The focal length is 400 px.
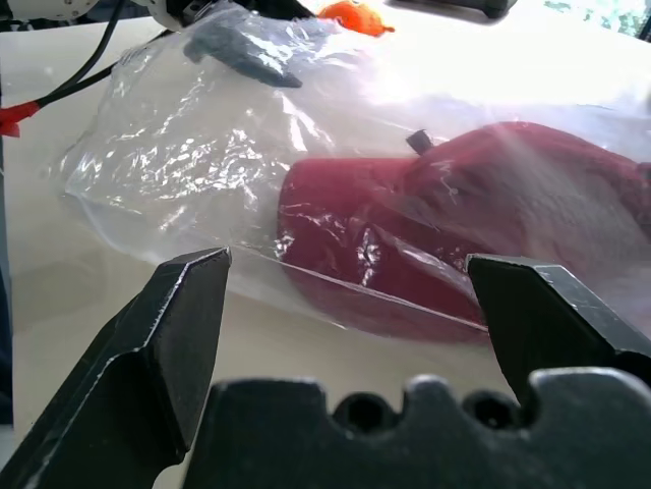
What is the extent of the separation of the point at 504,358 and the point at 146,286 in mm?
73

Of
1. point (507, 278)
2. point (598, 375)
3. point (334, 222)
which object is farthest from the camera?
point (334, 222)

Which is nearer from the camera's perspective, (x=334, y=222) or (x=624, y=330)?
(x=624, y=330)

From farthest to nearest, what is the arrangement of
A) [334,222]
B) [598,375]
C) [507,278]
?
[334,222]
[507,278]
[598,375]

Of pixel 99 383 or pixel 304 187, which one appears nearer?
pixel 99 383

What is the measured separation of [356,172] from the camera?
19.1 centimetres

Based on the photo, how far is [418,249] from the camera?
0.158m

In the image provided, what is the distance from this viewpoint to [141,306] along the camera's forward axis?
0.066 m

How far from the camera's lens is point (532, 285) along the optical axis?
73 mm

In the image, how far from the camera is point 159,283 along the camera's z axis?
7.1 cm

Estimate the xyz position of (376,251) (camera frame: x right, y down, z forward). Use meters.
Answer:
(0.023, 0.003, 0.162)

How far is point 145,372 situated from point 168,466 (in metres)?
0.020

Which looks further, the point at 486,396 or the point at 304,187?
the point at 304,187

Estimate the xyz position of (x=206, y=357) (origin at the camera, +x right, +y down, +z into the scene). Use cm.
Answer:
(-2.2, 2.2, 7.9)

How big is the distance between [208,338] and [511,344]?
0.203 ft

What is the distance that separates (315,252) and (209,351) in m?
0.092

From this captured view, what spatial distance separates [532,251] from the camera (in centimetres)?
15.3

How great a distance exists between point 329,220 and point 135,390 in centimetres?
12.6

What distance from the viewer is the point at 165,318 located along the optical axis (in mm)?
63

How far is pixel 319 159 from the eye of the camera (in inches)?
7.86

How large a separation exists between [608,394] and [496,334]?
38 mm

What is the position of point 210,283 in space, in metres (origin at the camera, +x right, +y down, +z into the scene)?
(-0.024, 0.008, 0.086)

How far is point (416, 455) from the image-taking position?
0.045 metres
